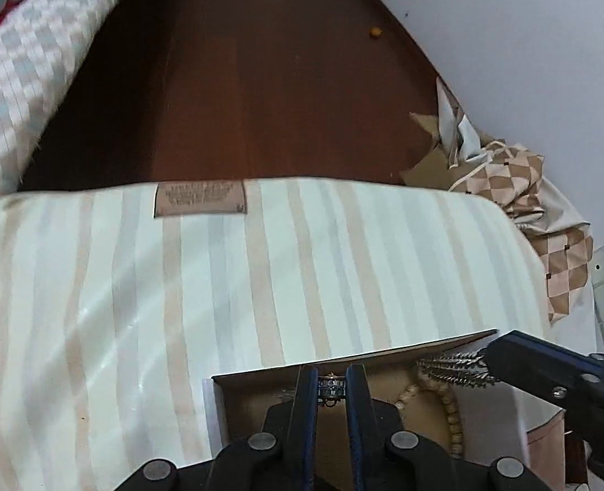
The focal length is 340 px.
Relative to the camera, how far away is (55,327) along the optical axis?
195 millimetres

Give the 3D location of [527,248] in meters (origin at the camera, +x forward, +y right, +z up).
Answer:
(0.299, 0.232, 0.003)

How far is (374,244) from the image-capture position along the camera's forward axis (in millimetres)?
276

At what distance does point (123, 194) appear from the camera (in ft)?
0.84

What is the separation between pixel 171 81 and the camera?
3.144ft

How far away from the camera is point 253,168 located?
855 millimetres

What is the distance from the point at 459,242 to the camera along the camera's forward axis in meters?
0.29

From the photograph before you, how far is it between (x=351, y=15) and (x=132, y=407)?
1765 millimetres

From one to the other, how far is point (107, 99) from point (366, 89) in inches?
34.05

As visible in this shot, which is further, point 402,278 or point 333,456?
point 402,278

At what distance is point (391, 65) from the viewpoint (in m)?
1.23

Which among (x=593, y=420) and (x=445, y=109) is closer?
(x=593, y=420)

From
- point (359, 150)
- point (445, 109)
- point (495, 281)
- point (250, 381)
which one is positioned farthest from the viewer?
point (359, 150)

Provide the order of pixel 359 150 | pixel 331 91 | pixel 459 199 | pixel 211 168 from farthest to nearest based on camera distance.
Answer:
1. pixel 331 91
2. pixel 359 150
3. pixel 211 168
4. pixel 459 199

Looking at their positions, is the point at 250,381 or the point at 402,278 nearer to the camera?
the point at 250,381

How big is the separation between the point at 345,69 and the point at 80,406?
1260mm

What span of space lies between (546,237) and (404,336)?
22.99 inches

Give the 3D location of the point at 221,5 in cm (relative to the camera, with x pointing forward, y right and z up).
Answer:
(126.1, -38.7, 111.6)

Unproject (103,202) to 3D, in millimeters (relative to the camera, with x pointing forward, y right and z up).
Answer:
(249, -165, 39)

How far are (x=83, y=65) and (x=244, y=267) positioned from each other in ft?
4.10

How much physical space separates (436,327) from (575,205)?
28.51 inches

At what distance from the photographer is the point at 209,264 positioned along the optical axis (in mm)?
240

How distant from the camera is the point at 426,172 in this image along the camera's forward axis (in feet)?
2.44
